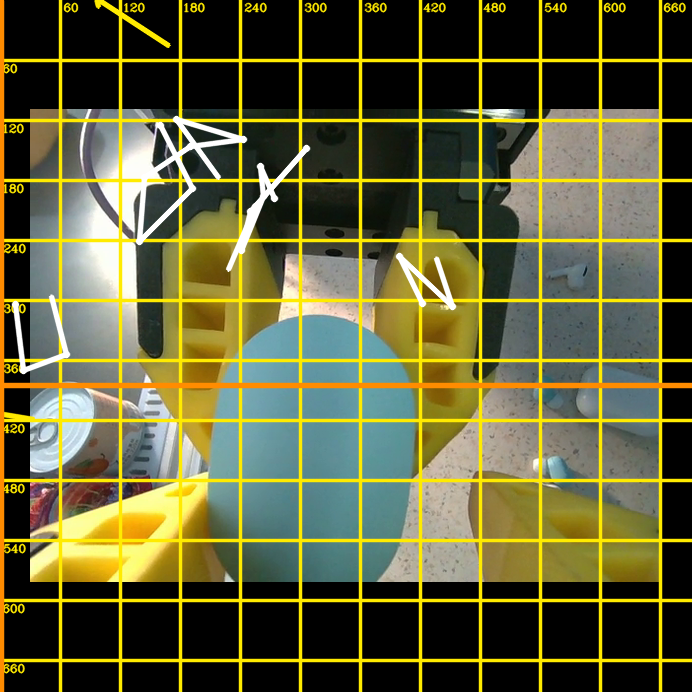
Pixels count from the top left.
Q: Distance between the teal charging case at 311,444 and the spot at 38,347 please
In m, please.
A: 0.504
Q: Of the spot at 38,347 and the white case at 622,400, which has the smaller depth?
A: white case at 622,400
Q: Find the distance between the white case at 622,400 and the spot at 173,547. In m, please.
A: 0.317
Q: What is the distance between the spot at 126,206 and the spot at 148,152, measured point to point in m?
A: 0.095
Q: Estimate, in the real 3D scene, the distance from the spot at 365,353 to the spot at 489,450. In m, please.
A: 0.265
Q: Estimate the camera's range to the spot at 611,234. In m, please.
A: 0.354
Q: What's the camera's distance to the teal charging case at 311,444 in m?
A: 0.073
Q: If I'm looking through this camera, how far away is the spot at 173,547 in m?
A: 0.062
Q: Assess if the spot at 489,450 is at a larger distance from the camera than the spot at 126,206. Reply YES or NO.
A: NO
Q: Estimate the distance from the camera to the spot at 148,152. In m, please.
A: 0.539
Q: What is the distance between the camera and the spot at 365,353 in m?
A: 0.076
